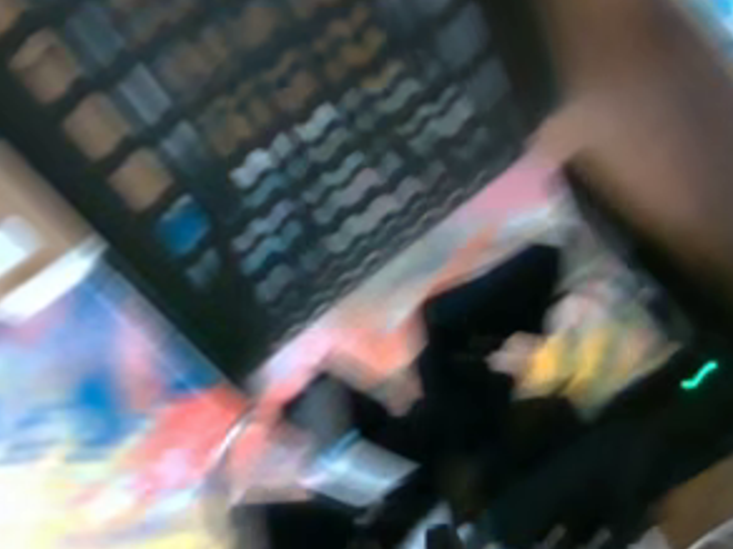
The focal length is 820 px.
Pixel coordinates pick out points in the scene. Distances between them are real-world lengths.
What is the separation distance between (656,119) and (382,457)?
0.202 meters

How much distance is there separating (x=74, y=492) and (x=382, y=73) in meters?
0.913

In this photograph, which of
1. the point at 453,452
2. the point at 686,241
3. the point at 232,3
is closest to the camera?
the point at 453,452

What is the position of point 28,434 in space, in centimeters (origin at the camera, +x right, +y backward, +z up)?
(-44.2, -106.7, -21.1)

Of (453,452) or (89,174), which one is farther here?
(89,174)

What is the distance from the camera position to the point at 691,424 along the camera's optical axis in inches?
16.71

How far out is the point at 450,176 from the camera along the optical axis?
50.2 centimetres

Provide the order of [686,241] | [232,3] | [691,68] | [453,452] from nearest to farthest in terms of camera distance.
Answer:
[691,68] → [453,452] → [232,3] → [686,241]

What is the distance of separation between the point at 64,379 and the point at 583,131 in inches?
30.99

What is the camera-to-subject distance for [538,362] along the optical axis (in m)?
0.391

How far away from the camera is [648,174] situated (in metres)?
0.435

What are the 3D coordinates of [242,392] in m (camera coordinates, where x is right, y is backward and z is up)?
(-0.080, -0.528, -0.077)

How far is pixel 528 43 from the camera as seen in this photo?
466mm

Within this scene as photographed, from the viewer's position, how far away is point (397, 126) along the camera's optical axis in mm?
464

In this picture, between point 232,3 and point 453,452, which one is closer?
point 453,452

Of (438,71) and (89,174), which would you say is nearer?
(89,174)

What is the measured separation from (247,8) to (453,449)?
227mm

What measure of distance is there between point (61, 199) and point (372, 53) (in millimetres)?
175

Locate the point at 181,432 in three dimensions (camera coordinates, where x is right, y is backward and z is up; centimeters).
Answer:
(-26.2, -116.1, -22.6)

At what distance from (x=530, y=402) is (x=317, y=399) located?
102 millimetres

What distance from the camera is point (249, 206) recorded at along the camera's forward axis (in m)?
0.454

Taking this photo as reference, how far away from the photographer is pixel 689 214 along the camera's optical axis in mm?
413

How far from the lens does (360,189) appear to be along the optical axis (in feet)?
1.572
